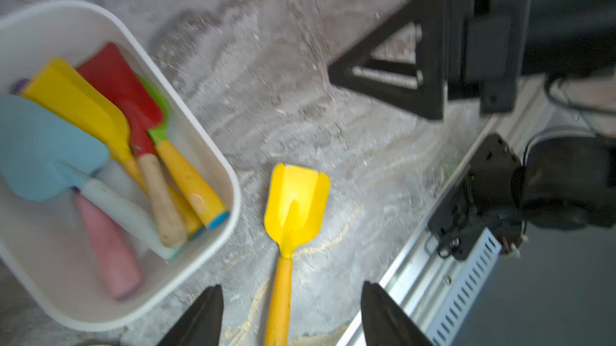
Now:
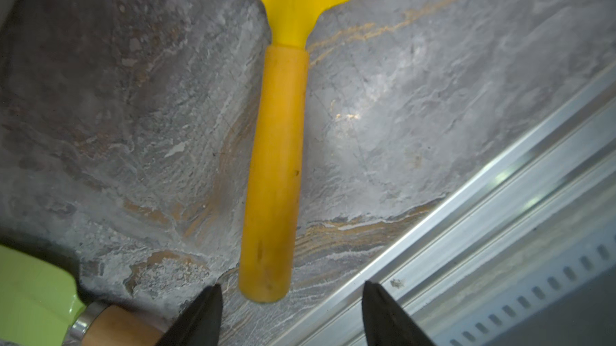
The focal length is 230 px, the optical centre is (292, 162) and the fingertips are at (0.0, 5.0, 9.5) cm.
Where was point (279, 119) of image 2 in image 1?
[282, 284]
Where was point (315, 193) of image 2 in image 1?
[294, 319]
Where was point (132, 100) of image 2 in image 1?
[223, 275]
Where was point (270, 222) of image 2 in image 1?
[280, 328]
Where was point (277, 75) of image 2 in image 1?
[283, 269]
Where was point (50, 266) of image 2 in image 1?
out of view
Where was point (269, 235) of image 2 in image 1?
[278, 335]
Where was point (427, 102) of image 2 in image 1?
[335, 275]
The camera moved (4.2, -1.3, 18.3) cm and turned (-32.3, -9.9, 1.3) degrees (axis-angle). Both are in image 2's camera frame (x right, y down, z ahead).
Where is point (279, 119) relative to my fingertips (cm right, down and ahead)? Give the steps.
Match in image 1: (282, 284)
Lens distortion: small
With the camera's turn undone = (282, 284) rotated by (32.3, 9.9, -1.3) degrees = (323, 144)
Shift in x = 323 - 279 = 44 px
Pixels from centre = 323 - 292 = 31 px
Depth = (focal length * move right - pixels from centre * move ahead) / shift = (230 * 4.2 - 31 * 18.3) / 44 = (966 - 567.3) / 44 = 398.7 / 44 = 9.1 cm
Right of the camera = (x - centre x) * depth / focal length = (279 - 292) * 9.1 / 230 = -0.5 cm
Down from the camera = (y - centre y) * depth / focal length = (119 - 162) * 9.1 / 230 = -1.7 cm
From the fingertips = (right, down, depth) - fingertips = (-0.5, -1.7, 9.1) - (0.0, 5.0, 9.5) = (-0.5, -6.7, -0.4) cm
Between the fingers? no
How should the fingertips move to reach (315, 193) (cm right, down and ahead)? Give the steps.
Match in image 1: (294, 319)
Lens distortion: small, but non-square pixels can throw off triangulation
Estimated depth ~ 11.9 cm
Right of the camera = (x - centre x) * depth / focal length = (315 - 292) * 11.9 / 230 = 1.2 cm
Down from the camera = (y - centre y) * depth / focal length = (193 - 162) * 11.9 / 230 = 1.6 cm
From the fingertips = (right, down, depth) - fingertips = (1.2, 1.6, 11.9) - (0.0, 5.0, 9.5) = (1.2, -3.4, 2.4) cm
Between the fingers? no
